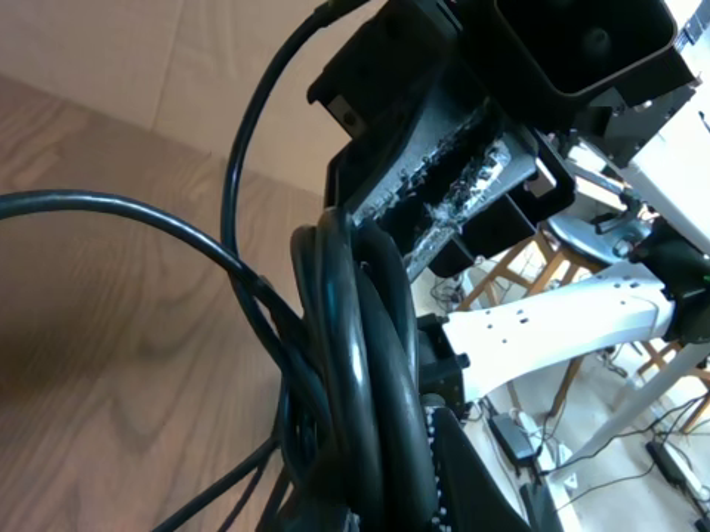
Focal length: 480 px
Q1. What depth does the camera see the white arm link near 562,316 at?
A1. ~15.3in

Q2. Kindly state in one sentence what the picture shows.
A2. The picture shows a close, tilted view of coiled black cables and black and white robotic parts beside a brown wood-grain surface, with a stool and a cluttered pale floor in the background.

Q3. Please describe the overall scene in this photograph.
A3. A bundle of thick black cables is looped in the foreground beside black mechanical parts, one of which has a rough, shiny surface. A brown wood-grain surface fills much of the left side, with a plain tan surface above it. On the right, white robotic arm parts are visible, and beyond them are a stool with wooden legs and various cables and devices on a pale floor.

